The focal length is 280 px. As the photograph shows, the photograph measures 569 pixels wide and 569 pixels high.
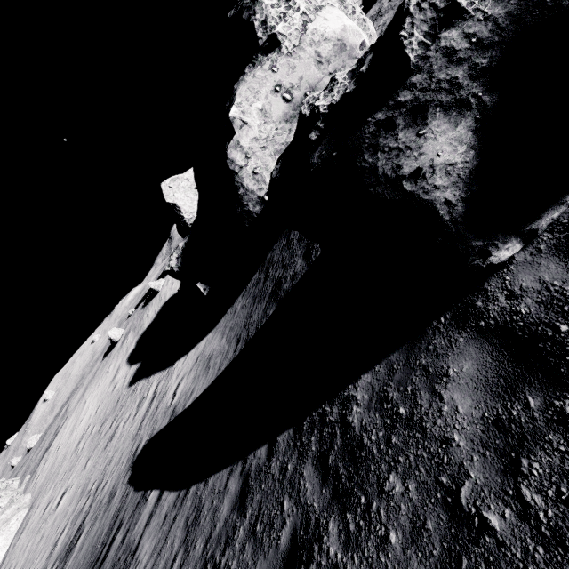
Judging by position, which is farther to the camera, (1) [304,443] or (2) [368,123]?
(1) [304,443]

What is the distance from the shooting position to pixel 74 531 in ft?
54.8

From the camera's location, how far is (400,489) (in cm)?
302

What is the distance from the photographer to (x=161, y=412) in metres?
17.8

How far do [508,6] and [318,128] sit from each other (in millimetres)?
2407

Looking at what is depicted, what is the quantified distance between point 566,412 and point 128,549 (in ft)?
45.4

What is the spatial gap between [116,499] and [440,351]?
1867cm

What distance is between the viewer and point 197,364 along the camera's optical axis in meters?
17.6

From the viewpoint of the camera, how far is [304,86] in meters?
14.0

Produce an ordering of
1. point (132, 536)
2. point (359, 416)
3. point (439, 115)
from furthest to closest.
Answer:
point (132, 536)
point (359, 416)
point (439, 115)

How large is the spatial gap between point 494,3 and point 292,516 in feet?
22.7

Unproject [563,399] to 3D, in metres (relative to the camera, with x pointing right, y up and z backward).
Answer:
(2.20, -0.91, -2.24)

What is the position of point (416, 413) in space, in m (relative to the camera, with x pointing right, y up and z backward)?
(1.53, -1.50, -3.30)

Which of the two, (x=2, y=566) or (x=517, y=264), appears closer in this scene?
(x=517, y=264)

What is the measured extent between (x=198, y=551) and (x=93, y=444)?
24804mm

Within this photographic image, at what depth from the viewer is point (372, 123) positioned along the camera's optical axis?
3.78 m

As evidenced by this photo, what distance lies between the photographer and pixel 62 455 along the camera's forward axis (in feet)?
95.2

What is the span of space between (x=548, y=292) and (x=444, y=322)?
1087mm

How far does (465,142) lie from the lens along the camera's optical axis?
3164 millimetres

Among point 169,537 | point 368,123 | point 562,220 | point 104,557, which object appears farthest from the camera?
point 104,557

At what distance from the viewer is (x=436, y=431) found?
299cm

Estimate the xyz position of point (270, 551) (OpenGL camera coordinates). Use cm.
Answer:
(-21, -400, -426)

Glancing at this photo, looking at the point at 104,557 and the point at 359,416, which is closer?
the point at 359,416
